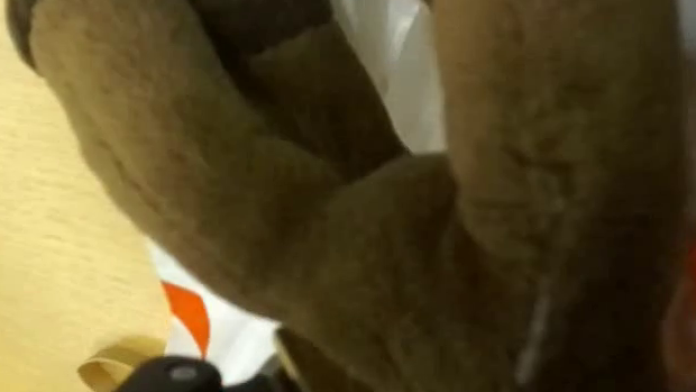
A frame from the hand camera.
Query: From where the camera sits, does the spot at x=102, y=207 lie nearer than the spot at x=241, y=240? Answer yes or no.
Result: no
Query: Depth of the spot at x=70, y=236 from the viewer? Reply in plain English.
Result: The z-distance from the camera to the spot at x=70, y=236 is 0.335 m.
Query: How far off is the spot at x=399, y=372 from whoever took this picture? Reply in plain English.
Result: Seen from the camera, the spot at x=399, y=372 lies at a depth of 0.101 m.
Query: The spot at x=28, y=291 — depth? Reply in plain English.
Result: Looking through the camera, the spot at x=28, y=291 is about 0.354 m away.
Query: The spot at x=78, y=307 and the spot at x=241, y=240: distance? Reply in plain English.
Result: The distance from the spot at x=78, y=307 to the spot at x=241, y=240 is 0.258 m.
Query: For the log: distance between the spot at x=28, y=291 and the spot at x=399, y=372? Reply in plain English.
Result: The vector from the spot at x=28, y=291 to the spot at x=399, y=372 has a length of 0.294 m.
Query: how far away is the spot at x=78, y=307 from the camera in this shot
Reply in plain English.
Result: The depth of the spot at x=78, y=307 is 0.343 m.
